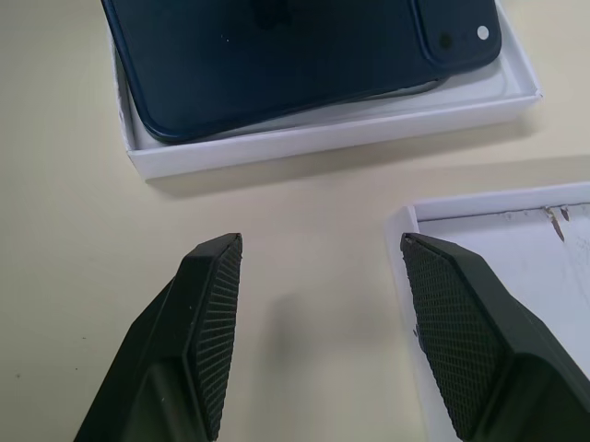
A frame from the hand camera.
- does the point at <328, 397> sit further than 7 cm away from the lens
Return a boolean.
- true
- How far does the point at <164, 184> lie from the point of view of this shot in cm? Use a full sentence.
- Relative to the camera, the point at <164, 184> sits at a depth of 13.4 cm.
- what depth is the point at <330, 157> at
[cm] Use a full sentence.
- From the lens, the point at <330, 157> is about 14.6 cm away.
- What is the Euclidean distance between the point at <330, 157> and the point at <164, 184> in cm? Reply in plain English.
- Straight-line distance, the point at <330, 157> to the point at <164, 184>: 6.5 cm.
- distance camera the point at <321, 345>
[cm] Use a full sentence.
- In camera coordinates, the point at <321, 345> has a depth of 11.9 cm.
